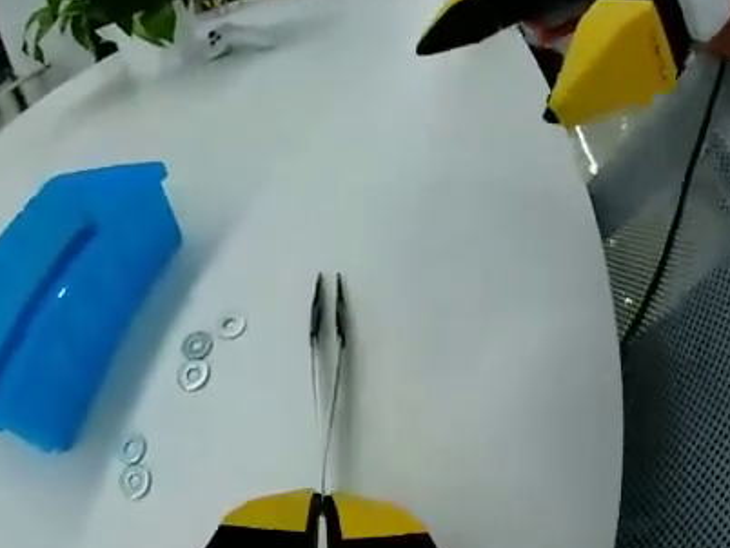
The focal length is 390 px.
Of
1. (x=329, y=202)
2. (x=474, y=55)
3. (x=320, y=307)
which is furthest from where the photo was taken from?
(x=474, y=55)

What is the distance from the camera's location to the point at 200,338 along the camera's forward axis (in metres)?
0.18

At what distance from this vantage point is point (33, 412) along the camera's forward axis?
11.0cm

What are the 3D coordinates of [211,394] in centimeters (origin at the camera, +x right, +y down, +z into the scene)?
(-7.0, 5.5, 15.8)

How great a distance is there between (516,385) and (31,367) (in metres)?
0.21

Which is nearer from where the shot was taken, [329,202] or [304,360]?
[304,360]

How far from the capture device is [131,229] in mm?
174

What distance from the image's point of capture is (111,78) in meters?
0.59

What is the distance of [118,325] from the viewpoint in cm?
17.3

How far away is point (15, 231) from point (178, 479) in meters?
0.21

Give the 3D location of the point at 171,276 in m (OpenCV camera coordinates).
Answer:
(-0.115, 0.000, 0.207)

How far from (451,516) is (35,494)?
201 mm

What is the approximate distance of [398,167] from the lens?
27.1 centimetres

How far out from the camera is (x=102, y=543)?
0.346ft

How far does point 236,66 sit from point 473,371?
53.2cm

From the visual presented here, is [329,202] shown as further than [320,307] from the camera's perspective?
Yes

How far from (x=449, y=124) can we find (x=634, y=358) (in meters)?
0.24

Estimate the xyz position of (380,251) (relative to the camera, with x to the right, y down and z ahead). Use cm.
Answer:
(0.9, -1.3, 21.5)

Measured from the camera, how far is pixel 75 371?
0.14m

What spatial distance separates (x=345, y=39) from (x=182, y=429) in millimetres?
616

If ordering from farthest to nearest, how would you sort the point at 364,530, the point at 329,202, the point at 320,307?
the point at 329,202, the point at 320,307, the point at 364,530

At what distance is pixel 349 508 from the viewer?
0.09 meters

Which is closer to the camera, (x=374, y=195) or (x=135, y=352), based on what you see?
(x=135, y=352)
